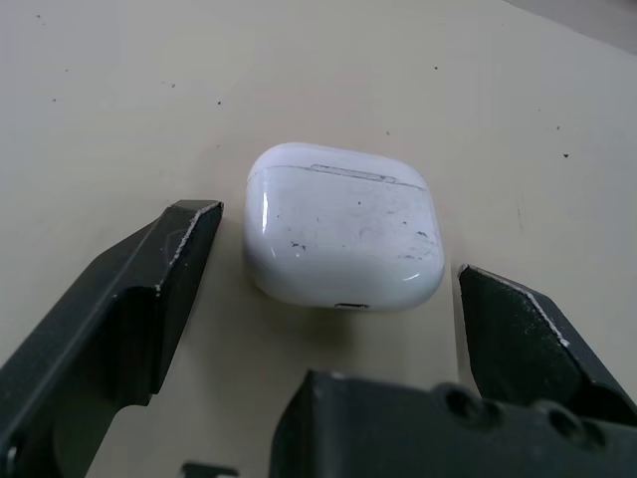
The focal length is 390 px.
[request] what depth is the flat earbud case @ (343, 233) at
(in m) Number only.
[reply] 0.088
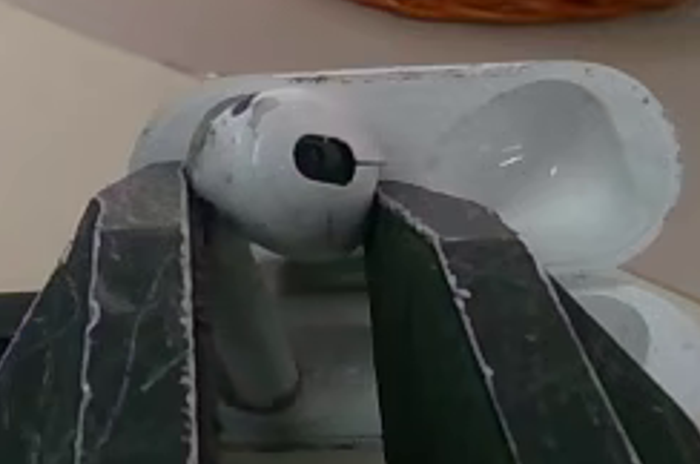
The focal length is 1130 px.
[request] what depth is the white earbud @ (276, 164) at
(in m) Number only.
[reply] 0.096
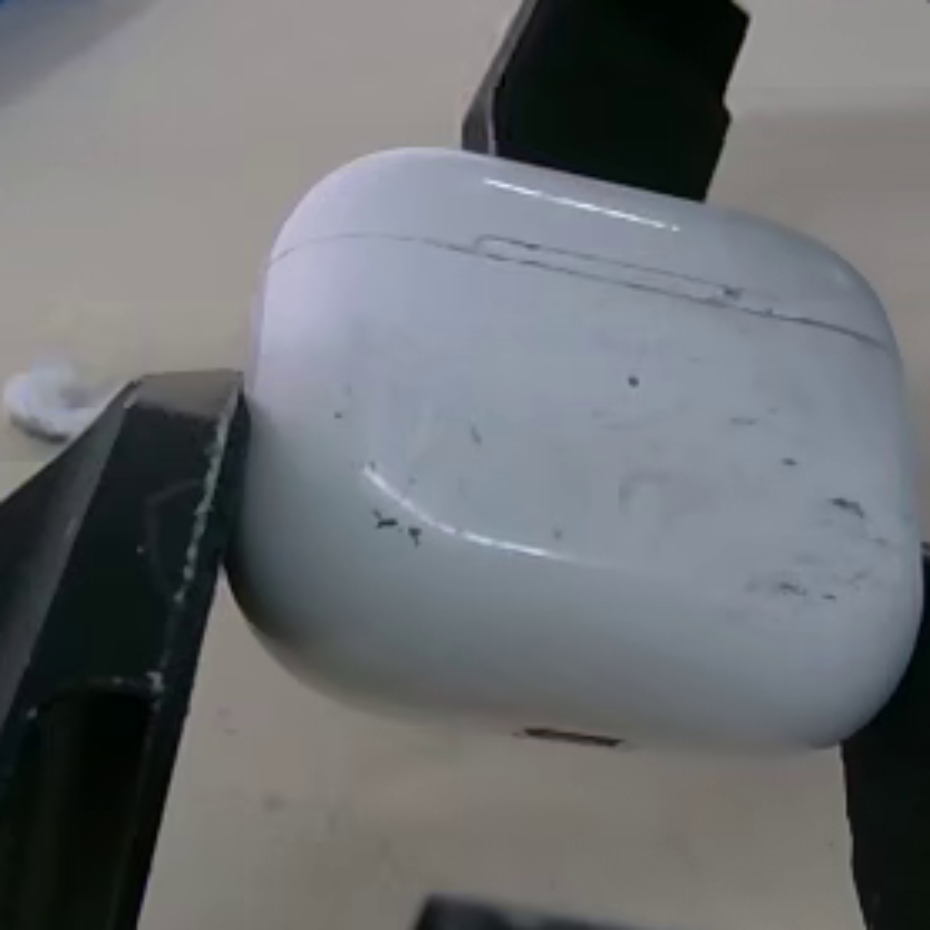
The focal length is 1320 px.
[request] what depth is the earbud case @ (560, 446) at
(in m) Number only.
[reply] 0.086
